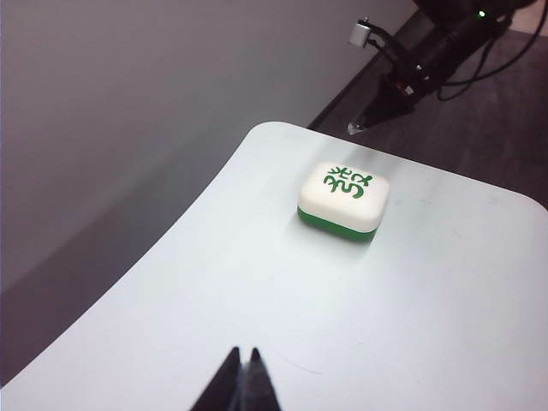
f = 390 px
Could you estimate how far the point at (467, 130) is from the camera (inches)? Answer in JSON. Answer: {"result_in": 75.0}
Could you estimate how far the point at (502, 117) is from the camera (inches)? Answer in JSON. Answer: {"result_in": 78.9}
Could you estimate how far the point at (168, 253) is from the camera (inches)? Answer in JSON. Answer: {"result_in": 18.4}
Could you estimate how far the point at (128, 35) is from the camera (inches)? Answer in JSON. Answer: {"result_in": 29.8}
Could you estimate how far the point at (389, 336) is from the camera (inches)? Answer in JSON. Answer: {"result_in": 15.6}
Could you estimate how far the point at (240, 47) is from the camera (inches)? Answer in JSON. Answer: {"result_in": 43.0}
